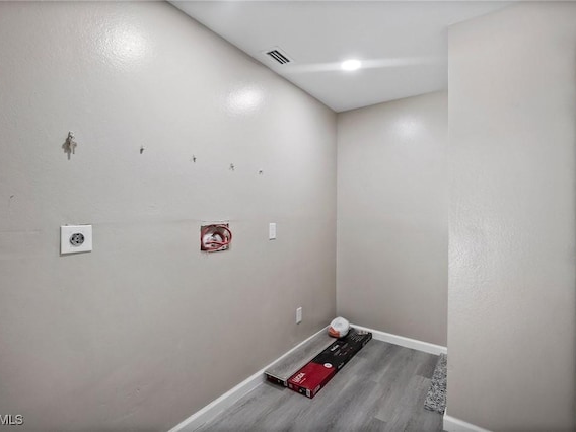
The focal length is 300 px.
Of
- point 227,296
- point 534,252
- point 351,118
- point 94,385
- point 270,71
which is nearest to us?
point 94,385

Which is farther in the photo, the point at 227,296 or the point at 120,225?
the point at 227,296

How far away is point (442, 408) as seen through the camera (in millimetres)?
2045

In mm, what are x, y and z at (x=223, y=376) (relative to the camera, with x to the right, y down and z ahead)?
(-434, 1078, 2011)

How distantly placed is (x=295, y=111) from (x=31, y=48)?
1926 millimetres

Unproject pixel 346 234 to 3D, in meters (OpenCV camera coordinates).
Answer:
(0.64, 0.21, 3.37)

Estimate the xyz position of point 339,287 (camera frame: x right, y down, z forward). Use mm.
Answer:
(571, 805, 3422)

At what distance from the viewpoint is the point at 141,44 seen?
1.52 m

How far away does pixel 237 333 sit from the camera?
212 cm

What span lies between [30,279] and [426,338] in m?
3.08

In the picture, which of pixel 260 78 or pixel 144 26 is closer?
pixel 144 26

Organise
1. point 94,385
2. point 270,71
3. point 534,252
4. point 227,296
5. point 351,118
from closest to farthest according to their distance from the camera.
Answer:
1. point 94,385
2. point 534,252
3. point 227,296
4. point 270,71
5. point 351,118

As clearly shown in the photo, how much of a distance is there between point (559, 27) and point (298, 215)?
199 centimetres

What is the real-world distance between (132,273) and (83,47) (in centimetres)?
105

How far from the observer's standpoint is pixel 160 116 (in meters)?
1.61

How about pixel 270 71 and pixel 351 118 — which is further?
pixel 351 118

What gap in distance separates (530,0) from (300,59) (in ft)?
4.40

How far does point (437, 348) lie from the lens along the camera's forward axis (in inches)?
112

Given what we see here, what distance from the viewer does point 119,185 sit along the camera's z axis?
1.43 metres

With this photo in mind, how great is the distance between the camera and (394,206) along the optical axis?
3092 millimetres

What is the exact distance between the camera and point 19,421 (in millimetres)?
1137

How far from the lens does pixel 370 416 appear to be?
6.52 ft

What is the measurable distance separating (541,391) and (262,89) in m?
2.53
